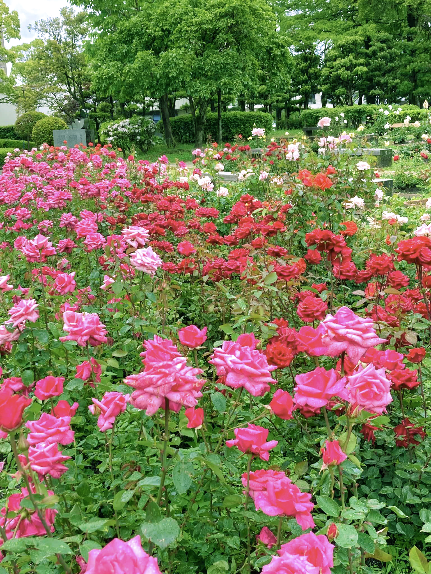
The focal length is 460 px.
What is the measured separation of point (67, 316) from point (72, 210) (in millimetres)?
4118

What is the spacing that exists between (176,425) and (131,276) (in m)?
1.16

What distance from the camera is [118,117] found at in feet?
87.4

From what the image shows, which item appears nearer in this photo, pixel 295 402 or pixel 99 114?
pixel 295 402

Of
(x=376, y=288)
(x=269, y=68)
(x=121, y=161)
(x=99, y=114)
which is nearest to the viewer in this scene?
(x=376, y=288)

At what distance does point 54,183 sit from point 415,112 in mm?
15844

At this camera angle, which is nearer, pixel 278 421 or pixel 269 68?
pixel 278 421

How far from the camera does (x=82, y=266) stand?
3.81 meters

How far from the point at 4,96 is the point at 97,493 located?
45.1 meters

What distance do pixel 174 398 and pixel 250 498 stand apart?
1.71 feet

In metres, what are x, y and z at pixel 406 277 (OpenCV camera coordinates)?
(0.85, -0.04, 2.07)

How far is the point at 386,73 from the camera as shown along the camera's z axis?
91.9 ft

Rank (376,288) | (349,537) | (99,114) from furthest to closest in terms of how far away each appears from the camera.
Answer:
(99,114)
(376,288)
(349,537)

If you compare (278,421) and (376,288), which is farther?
(376,288)

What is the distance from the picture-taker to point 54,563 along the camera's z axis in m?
1.08

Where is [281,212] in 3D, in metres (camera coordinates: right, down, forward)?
(0.44, -0.50, 3.09)

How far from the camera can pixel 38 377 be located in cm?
207

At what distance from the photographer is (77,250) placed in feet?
11.8

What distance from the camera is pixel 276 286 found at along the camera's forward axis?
2266mm

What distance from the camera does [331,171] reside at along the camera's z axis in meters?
3.34

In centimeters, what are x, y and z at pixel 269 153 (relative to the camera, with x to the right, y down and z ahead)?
(68, -168, 584)

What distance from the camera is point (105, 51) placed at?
1877 centimetres

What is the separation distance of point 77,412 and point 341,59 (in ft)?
97.0
